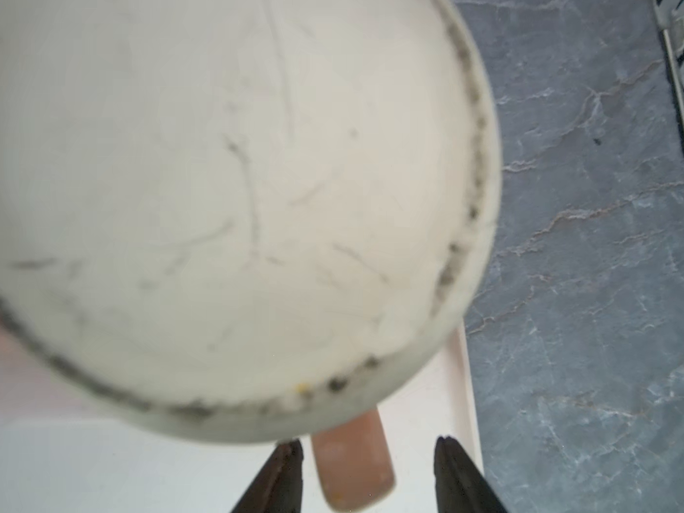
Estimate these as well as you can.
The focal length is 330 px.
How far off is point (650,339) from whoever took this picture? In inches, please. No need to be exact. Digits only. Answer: 5
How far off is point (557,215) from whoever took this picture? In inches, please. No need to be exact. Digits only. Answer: 6
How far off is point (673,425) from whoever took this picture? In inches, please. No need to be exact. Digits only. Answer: 5
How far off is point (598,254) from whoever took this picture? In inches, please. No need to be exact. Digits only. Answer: 6
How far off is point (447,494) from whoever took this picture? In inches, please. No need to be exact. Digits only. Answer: 3
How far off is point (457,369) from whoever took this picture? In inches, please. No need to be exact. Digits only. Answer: 5
